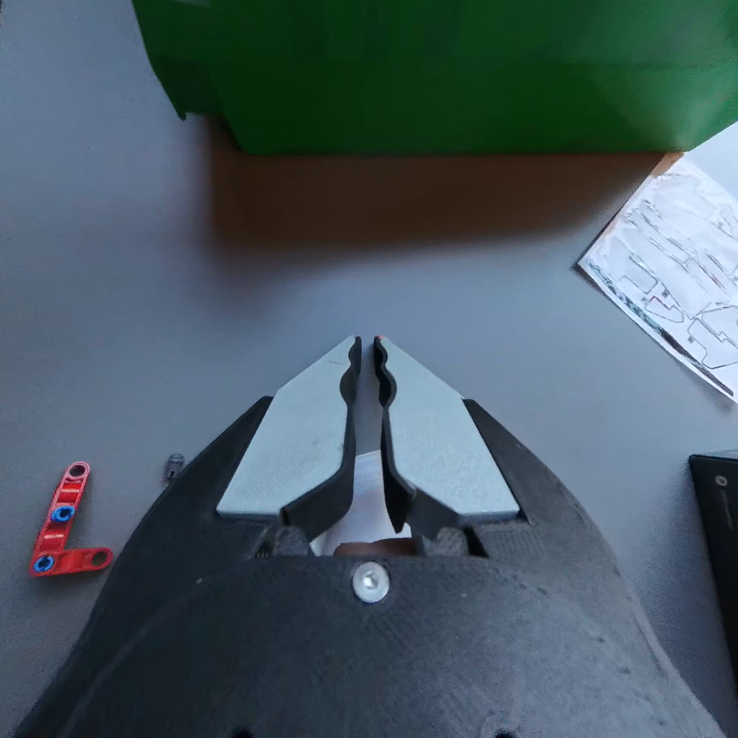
Of the black box seen at (718, 539) and the sheet seen at (670, 271), which sits deeper in the scene?
The sheet.
Is point (594, 530) less than 10 centimetres from the camera?
Yep.
Say which is nearer to the lens: point (625, 404) or point (83, 510).
Point (83, 510).
Say how far the sheet seen at (670, 271) is from the black box seen at (718, 539). A rough figure will do. Don't use digits.
Fourteen centimetres.
Which is closer to where the photo was taken from, point (571, 518) or point (238, 72)?
Point (571, 518).
Find the depth of point (263, 222). A rough figure will do. Don't use digits.
Sixteen centimetres.
Please verify whether the lens is less than 40 centimetres from point (266, 184).
Yep.
